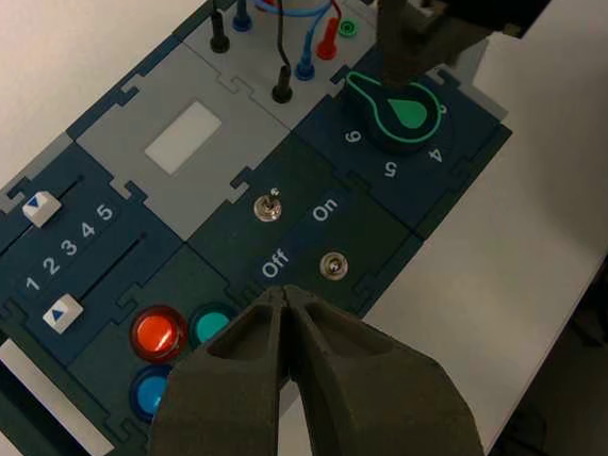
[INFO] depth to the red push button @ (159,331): 25.0 centimeters
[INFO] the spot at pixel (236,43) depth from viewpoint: 30.6 centimeters
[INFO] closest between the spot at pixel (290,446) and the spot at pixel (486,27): the spot at pixel (486,27)
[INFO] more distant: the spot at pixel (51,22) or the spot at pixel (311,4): the spot at pixel (51,22)
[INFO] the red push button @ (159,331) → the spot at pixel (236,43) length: 19.4 centimeters
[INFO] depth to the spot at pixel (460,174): 30.2 centimeters
